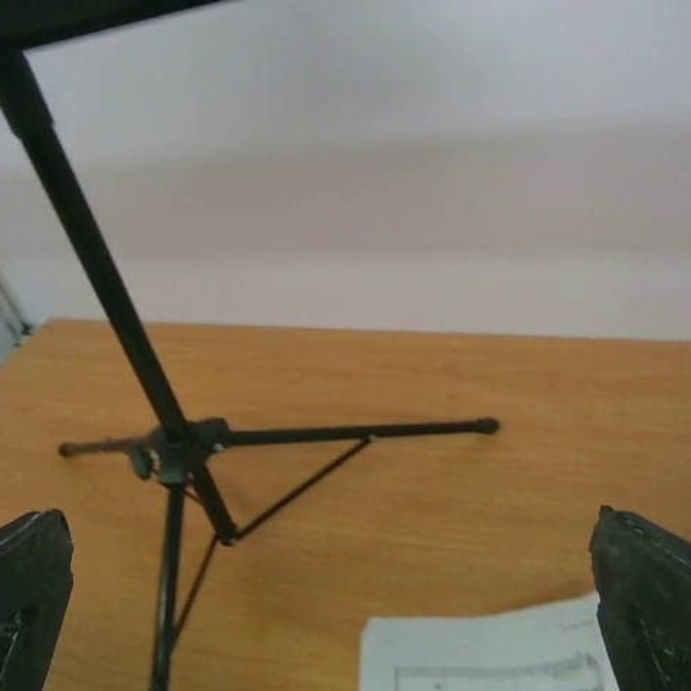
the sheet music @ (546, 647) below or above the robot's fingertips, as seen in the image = below
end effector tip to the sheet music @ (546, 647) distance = 42 cm
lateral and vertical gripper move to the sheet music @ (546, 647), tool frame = right by 17 cm; down by 32 cm
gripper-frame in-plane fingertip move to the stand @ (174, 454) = left by 12 cm; down by 19 cm
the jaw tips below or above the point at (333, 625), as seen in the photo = above
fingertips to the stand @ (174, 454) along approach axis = 27 cm
